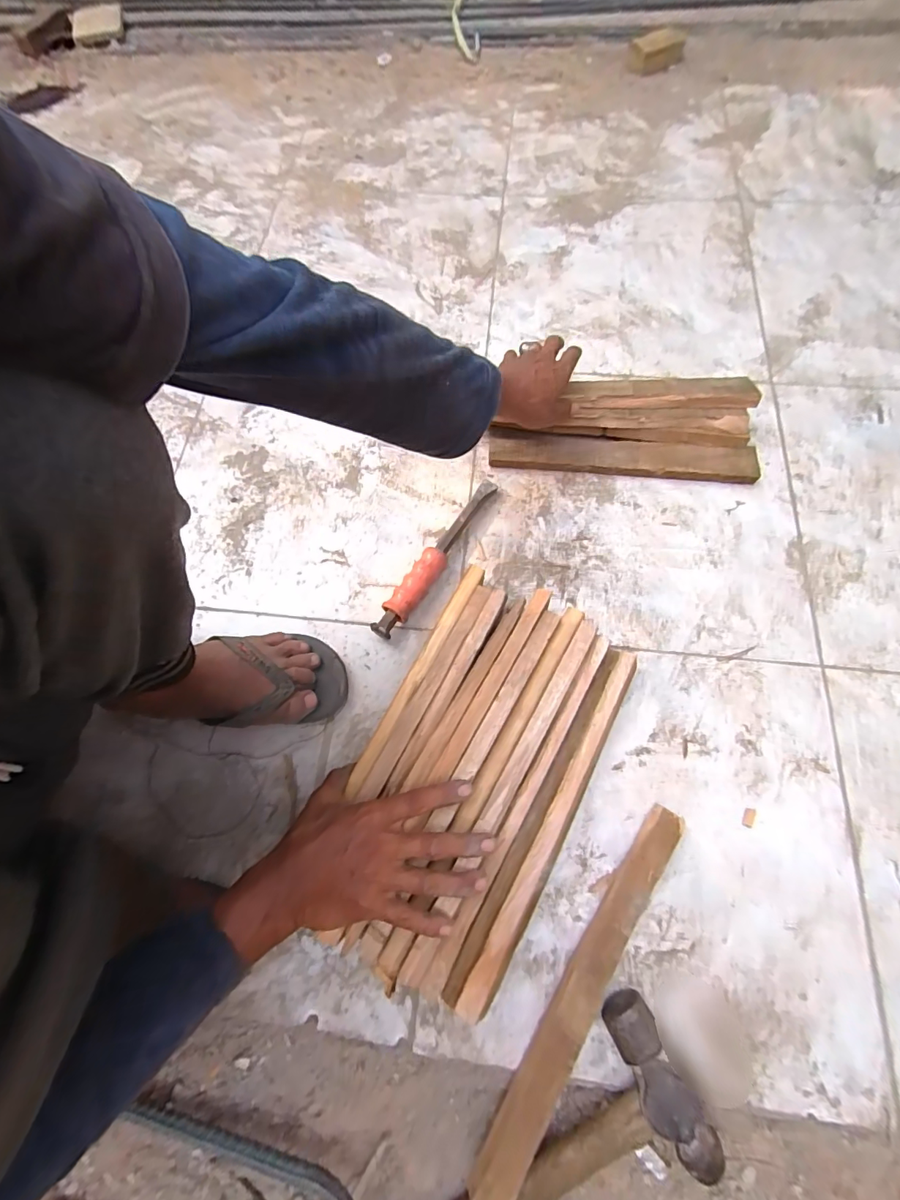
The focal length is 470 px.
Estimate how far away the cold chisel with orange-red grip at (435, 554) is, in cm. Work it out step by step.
Opposite edges: (493, 483), (376, 635)
True size ≈ 22.5 cm
Size in the image = √((493 - 376)² + (635 - 483)²) = 192 px
Depth = focal length × true size / size in the image = 470 × 22.5 / 192 = 55.1 cm
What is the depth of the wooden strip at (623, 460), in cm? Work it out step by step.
Opposite edges: (489, 448), (760, 467)
True size ≈ 34.9 cm
Size in the image = √((760 - 489)² + (467 - 448)²) = 272 px
Depth = focal length × true size / size in the image = 470 × 34.9 / 272 = 60.3 cm
